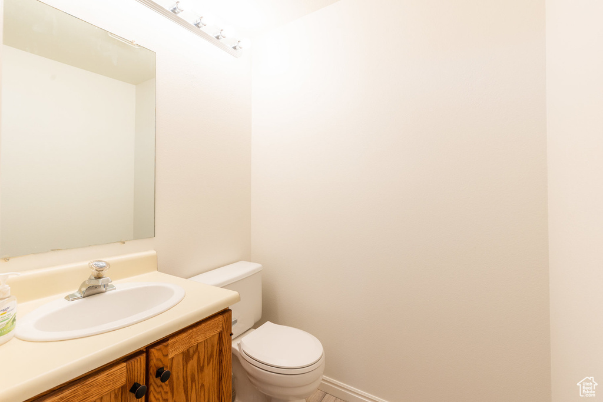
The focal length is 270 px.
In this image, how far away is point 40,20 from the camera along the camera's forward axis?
1.02 m

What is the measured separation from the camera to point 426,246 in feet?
4.56

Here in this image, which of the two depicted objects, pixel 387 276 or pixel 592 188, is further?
pixel 387 276

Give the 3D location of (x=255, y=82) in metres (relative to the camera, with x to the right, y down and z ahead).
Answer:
(-0.33, -0.85, 1.94)

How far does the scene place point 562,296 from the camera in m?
0.93

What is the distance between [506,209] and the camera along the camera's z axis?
4.01 ft

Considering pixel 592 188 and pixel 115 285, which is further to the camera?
pixel 115 285

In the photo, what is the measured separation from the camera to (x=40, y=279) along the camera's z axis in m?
0.97

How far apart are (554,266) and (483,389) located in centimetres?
67

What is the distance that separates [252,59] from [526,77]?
162cm

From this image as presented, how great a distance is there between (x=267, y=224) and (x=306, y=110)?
32.1 inches

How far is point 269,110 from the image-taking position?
1.88 meters

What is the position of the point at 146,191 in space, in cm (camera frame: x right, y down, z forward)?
(-76, -5, 133)

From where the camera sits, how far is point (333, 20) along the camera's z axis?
1639 millimetres

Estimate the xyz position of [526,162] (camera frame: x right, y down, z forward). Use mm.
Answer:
(979, -169, 1179)

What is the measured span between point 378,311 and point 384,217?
20.7 inches

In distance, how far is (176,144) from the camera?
146 cm

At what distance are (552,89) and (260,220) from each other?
1.65 meters

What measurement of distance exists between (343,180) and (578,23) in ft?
3.53

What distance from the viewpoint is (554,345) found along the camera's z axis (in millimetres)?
1085

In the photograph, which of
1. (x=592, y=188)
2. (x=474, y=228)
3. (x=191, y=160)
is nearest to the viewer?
(x=592, y=188)

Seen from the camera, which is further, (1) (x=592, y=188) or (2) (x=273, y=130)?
(2) (x=273, y=130)

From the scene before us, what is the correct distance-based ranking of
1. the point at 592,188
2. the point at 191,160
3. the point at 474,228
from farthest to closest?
the point at 191,160 → the point at 474,228 → the point at 592,188
